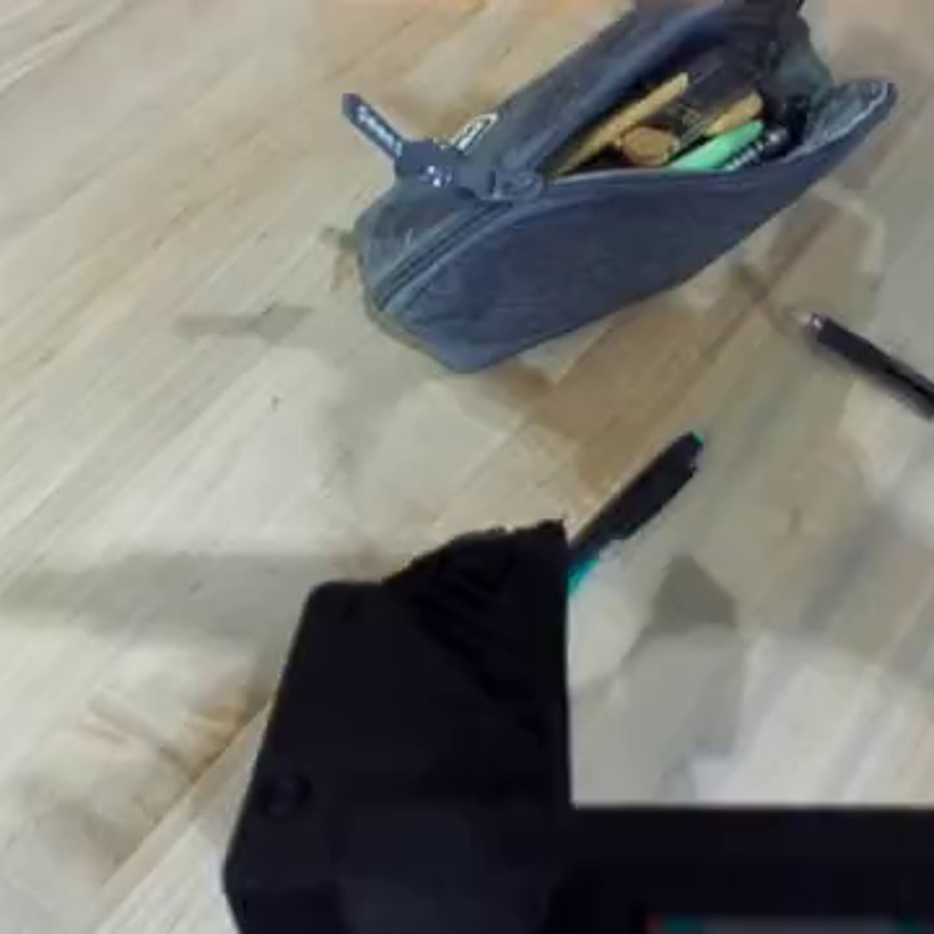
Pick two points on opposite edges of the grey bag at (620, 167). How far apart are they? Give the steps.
Physical size ≈ 22.6 cm
Edges: (358, 250), (887, 83)
Apparent size = √((887 - 358)² + (250 - 83)²) = 555 px
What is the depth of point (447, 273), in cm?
33.3
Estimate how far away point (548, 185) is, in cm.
31.2
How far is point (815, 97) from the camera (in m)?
0.42
